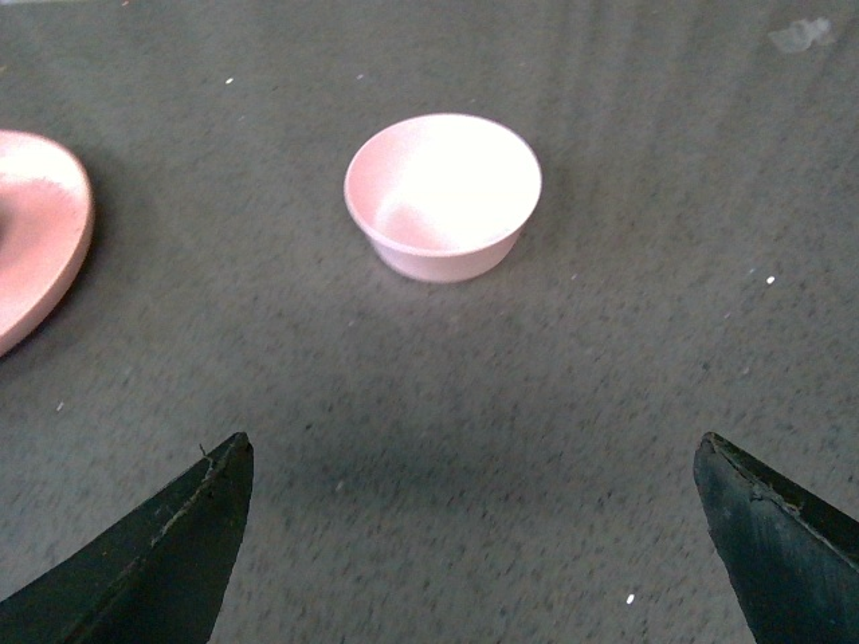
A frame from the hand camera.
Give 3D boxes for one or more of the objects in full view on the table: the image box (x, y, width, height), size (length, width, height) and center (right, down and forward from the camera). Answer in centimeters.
- pink bowl: [344, 114, 197, 168]; [11.7, 11.6, 4.8]; [0.8, -7.6, 35.0] cm

